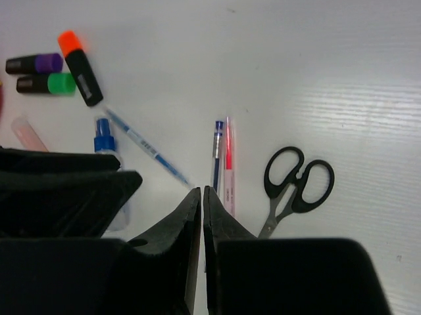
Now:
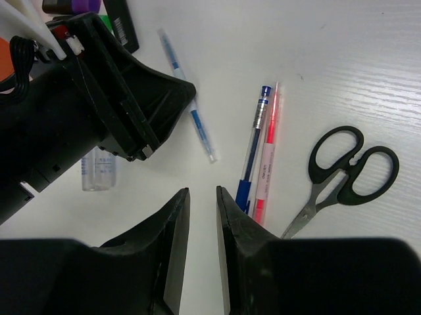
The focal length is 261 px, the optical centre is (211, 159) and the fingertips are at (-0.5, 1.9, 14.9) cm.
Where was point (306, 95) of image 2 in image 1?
[252, 124]
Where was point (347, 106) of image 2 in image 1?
[286, 130]
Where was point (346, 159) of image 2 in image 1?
[293, 174]
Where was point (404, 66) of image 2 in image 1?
[323, 93]
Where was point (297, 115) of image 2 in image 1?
[248, 142]
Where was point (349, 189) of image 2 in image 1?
[300, 199]
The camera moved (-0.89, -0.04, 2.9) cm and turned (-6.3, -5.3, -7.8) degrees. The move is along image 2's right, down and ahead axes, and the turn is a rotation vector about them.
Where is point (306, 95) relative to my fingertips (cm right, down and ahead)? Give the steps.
In image 1: (252, 124)
Lens distortion: small
With the camera's turn undone = (252, 124) rotated by (6.3, 5.3, 7.8) degrees = (285, 101)
Disparity in x = 285 − 306 = -21 px
Pixels from centre = 285 − 211 = 74 px
Depth = (focal length × move right − pixels from centre × move ahead) ÷ disparity = (261 × (-0.89) − 74 × 2.9) ÷ (-21) = (-232.29 − 214.6) ÷ (-21) = -446.89 ÷ (-21) = 21.3 cm
Right of the camera = (x − centre x) × depth ÷ focal length = (306 − 211) × 21.3 ÷ 261 = 7.8 cm
Down from the camera = (y − centre y) × depth ÷ focal length = (95 − 159) × 21.3 ÷ 261 = -5.2 cm
Offset = (right, down, depth) − fingertips = (7.8, -5.2, 21.3) − (-0.5, 1.9, 14.9) = (8.3, -7.1, 6.4) cm
Between the fingers? no
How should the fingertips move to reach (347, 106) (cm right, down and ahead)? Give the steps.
In image 1: (286, 130)
Lens distortion: small
With the camera's turn undone = (286, 130) rotated by (6.3, 5.3, 7.8) degrees = (320, 112)
Disparity in x = 320 − 347 = -27 px
Pixels from centre = 320 − 211 = 109 px
Depth = (focal length × move right − pixels from centre × move ahead) ÷ disparity = (261 × (-0.89) − 109 × 2.9) ÷ (-27) = (-232.29 − 316.1) ÷ (-27) = -548.39 ÷ (-27) = 20.3 cm
Right of the camera = (x − centre x) × depth ÷ focal length = (347 − 211) × 20.3 ÷ 261 = 10.6 cm
Down from the camera = (y − centre y) × depth ÷ focal length = (106 − 159) × 20.3 ÷ 261 = -4.1 cm
Offset = (right, down, depth) − fingertips = (10.6, -4.1, 20.3) − (-0.5, 1.9, 14.9) = (11.1, -6.0, 5.4) cm
Between the fingers? no
